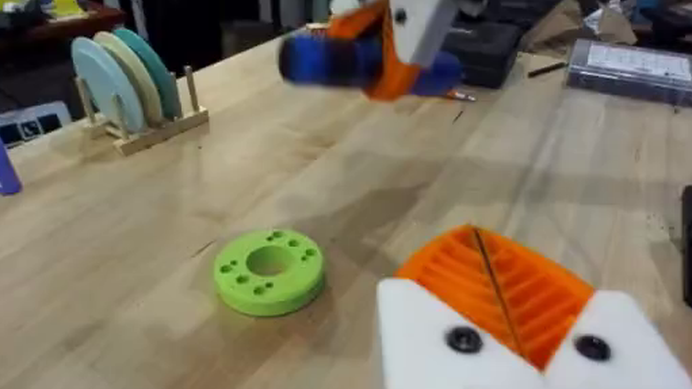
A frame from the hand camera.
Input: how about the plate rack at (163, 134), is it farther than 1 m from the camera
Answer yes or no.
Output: no
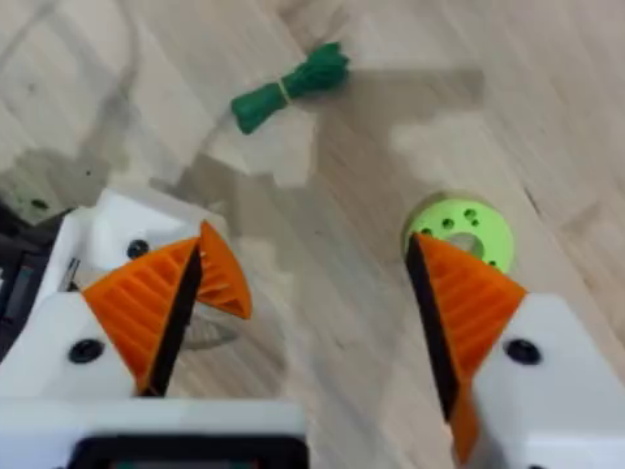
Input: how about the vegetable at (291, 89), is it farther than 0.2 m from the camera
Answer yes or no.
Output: yes
